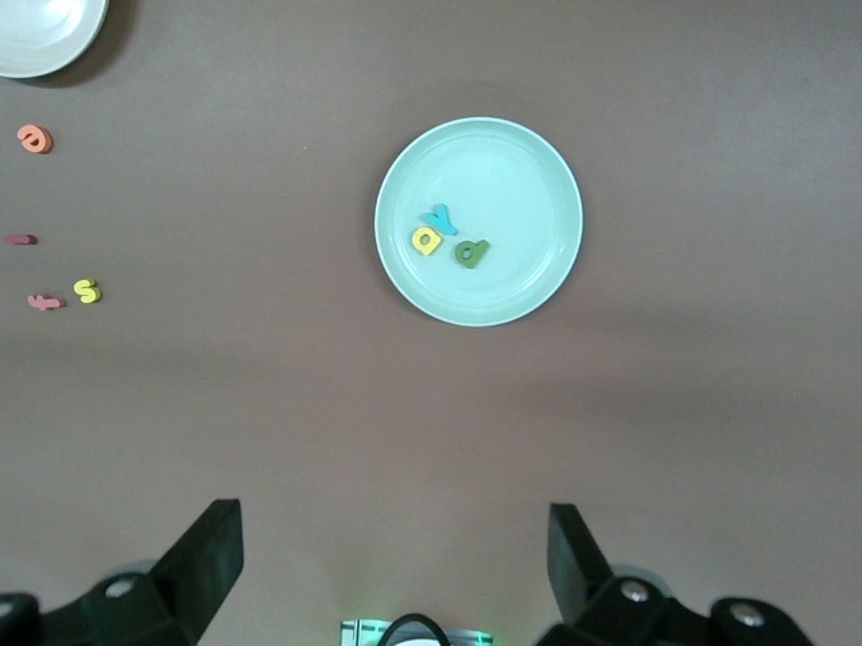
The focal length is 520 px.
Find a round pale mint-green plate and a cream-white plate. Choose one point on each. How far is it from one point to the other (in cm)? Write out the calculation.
Round pale mint-green plate: pixel (507, 187), depth ≈ 50.7 cm
Cream-white plate: pixel (46, 34), depth ≈ 48.0 cm
Offset across the image ≈ 45.1 cm
Depth offset = 50.7 − 48.0 = 2.7 cm
Distance = √(offset across the image² + depth offset²) = √(45.1² + 2.7²) = 45.2 cm
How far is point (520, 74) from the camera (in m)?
0.483
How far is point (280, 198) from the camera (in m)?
0.522
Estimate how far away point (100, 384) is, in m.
0.587
